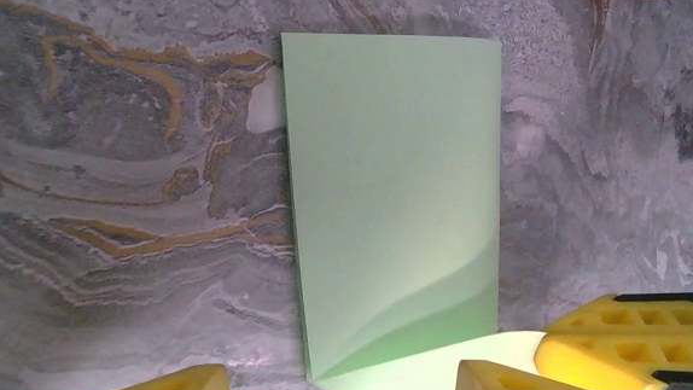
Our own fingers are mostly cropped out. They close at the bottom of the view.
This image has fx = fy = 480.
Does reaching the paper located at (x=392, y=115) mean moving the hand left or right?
Right
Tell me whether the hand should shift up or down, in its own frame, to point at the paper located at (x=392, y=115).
Up
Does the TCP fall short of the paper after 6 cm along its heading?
Yep
